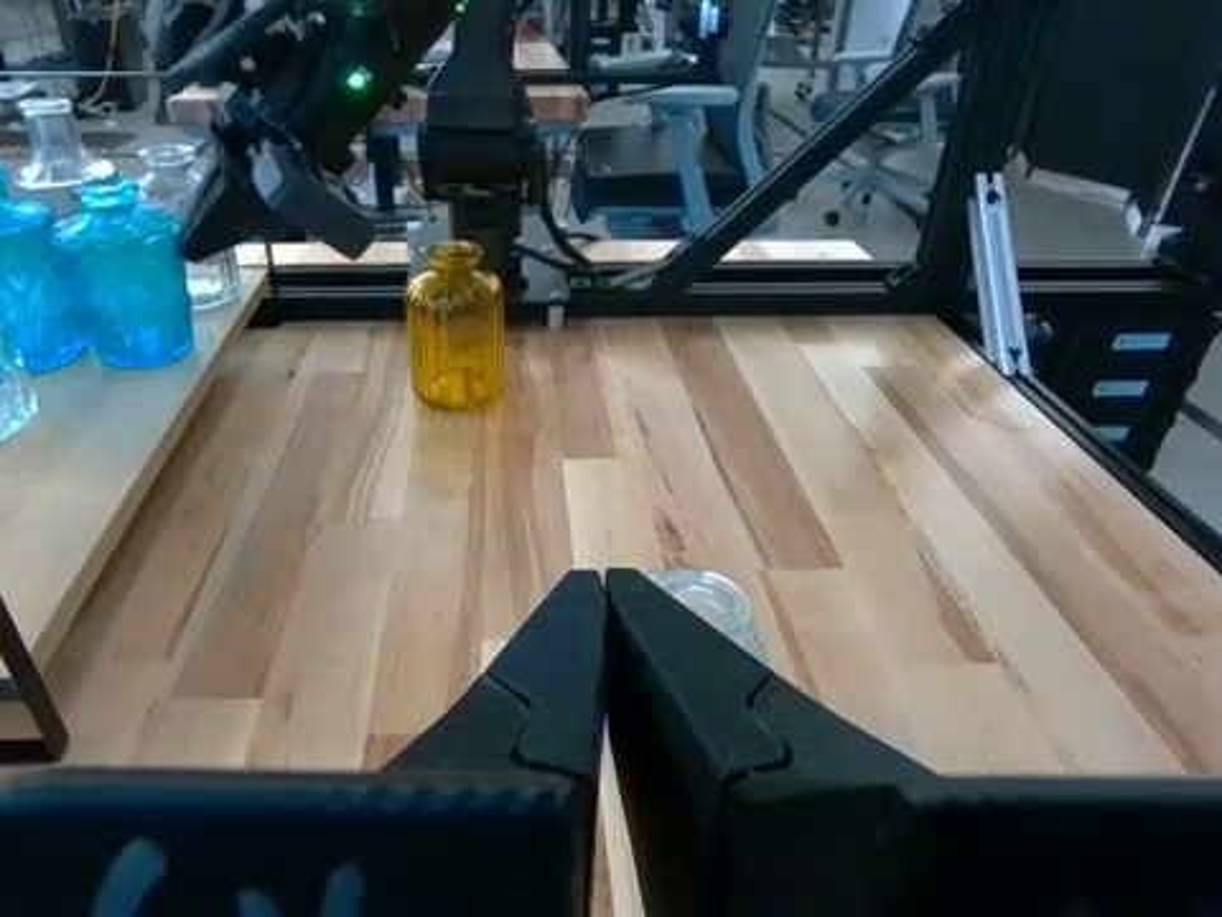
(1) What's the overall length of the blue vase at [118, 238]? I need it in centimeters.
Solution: 10.4 cm.
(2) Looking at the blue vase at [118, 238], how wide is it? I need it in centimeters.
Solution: 6.1 cm.
